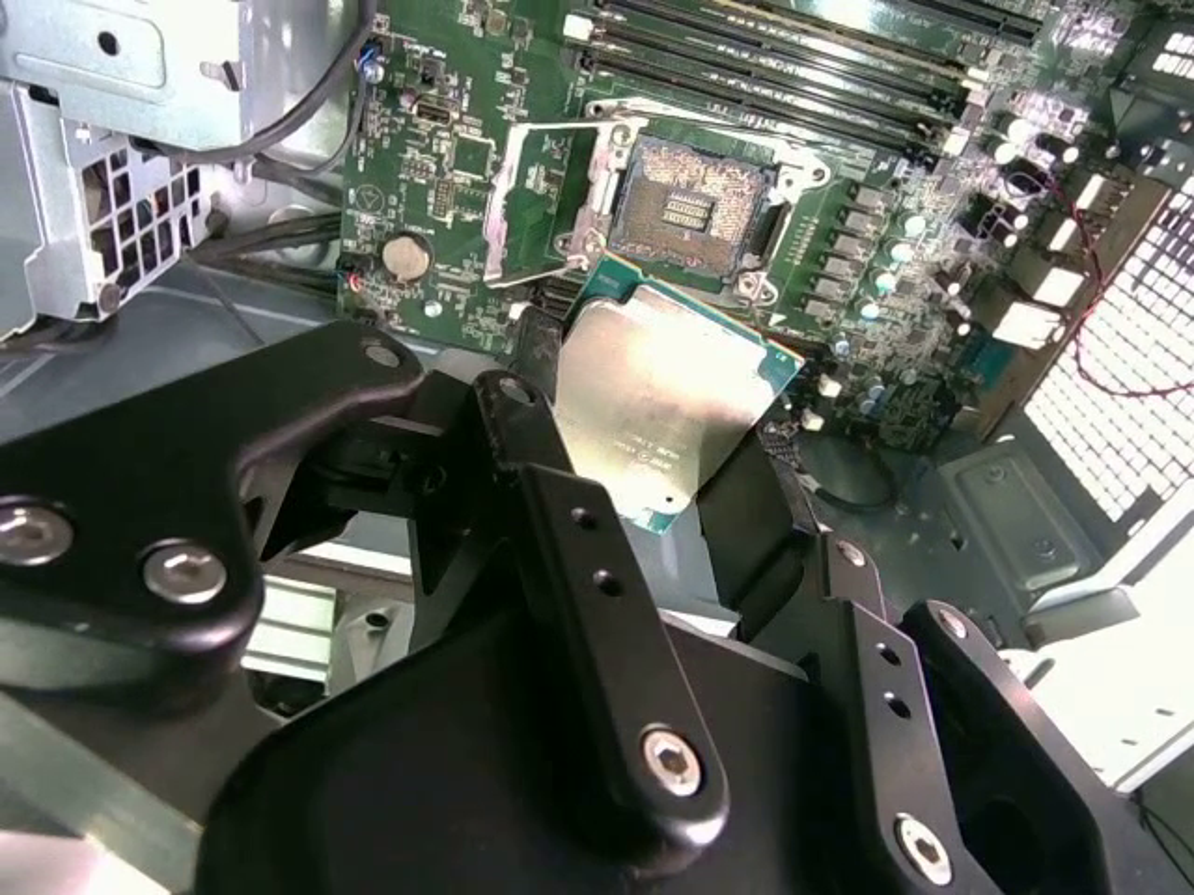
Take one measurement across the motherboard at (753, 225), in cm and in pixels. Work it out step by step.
Actual span ~ 30.2 cm
Endpoints: (344, 225), (1064, 225)
Span in pixels = 1064 - 344 = 720 px
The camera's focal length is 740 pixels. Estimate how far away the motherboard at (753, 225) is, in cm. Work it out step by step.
Distance from the camera = focal length * actual span / span in pixels = 740 * 30.2 / 720 = 31.0 cm
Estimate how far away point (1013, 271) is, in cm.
31.4
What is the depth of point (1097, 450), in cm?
27.6
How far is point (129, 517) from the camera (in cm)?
6.5
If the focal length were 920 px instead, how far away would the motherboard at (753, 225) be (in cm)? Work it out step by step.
Distance from the camera = focal length * actual span / span in pixels = 920 * 30.2 / 720 = 38.6 cm
